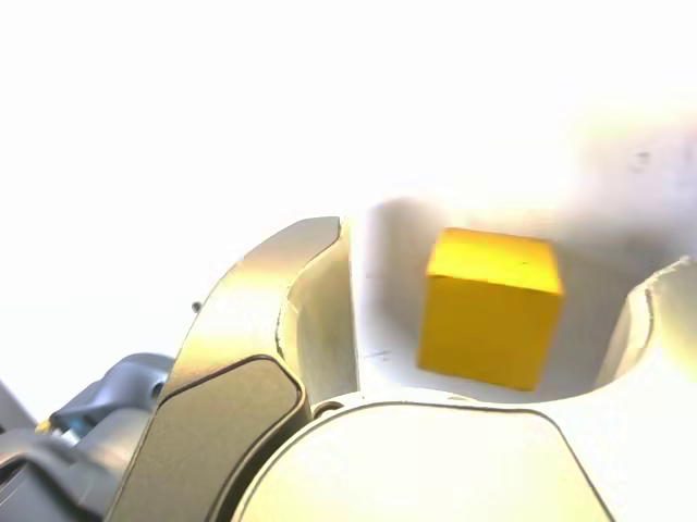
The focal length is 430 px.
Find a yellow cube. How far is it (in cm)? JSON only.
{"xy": [494, 294], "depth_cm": 13.2}
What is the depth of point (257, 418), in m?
0.06
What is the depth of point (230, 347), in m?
0.08
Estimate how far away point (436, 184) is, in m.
0.16
